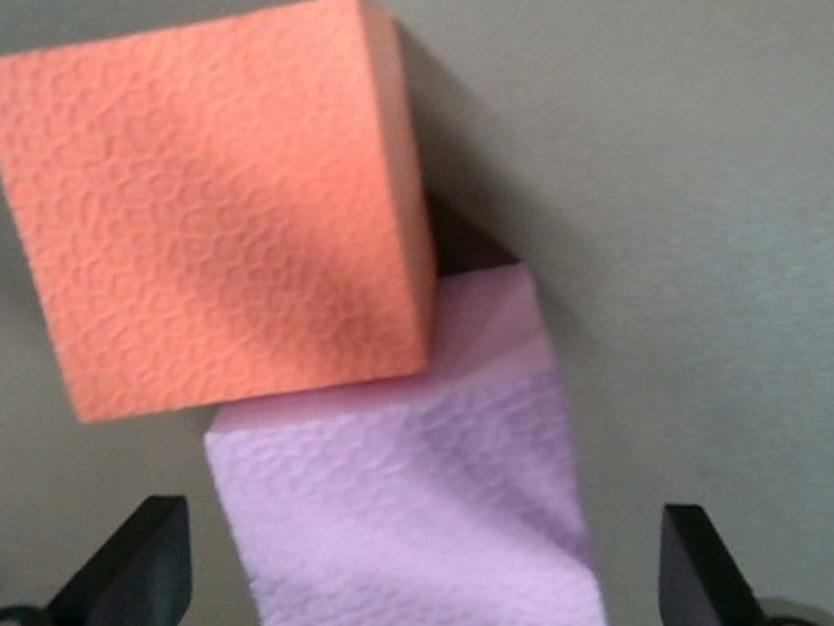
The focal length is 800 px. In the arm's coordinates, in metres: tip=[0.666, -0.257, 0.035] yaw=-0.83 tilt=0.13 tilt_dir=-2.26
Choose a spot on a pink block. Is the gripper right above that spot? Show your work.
Pink block: pixel (409, 542)
Spot straight below the gripper: (426, 545)
Error right in the image ~ -0.001 m
Error up in the image ~ 0.018 m
Image right, in the arm's axes = (cos(yaw), sin(yaw)) = (cos(-0.83), sin(-0.83)) = (0.675, -0.738)
Image up, in the arm's axes = (-sin(yaw), cos(yaw)) = (0.738, 0.675)
Move = error right * image right + error up * image up = -0.001 * (0.675, -0.738) + 0.018 * (0.738, 0.675) = (0.013, 0.013) m
Goal = tip + move = (0.666, -0.257) + (0.013, 0.013) = (0.679, -0.244) m
Length of the move = sqrt(0.013**2 + 0.013**2) = 0.018 m
Lined up (within 0.02 m)? 0.018 < 0.02, so yes
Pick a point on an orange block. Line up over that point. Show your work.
Orange block: pixel (205, 234)
Spot straight below the gripper: (426, 545)
Error right in the image ~ -0.030 m
Error up in the image ~ 0.072 m
Image right, in the arm's axes = (cos(yaw), sin(yaw)) = (cos(-0.83), sin(-0.83)) = (0.675, -0.738)
Image up, in the arm's axes = (-sin(yaw), cos(yaw)) = (0.738, 0.675)
Move = error right * image right + error up * image up = -0.030 * (0.675, -0.738) + 0.072 * (0.738, 0.675) = (0.033, 0.071) m
Goal = tip + move = (0.666, -0.257) + (0.033, 0.071) = (0.699, -0.186) m
Length of the move = sqrt(0.033**2 + 0.071**2) = 0.078 m
Lined up before moving (within 0.02 m)? 0.078 >= 0.02, so no
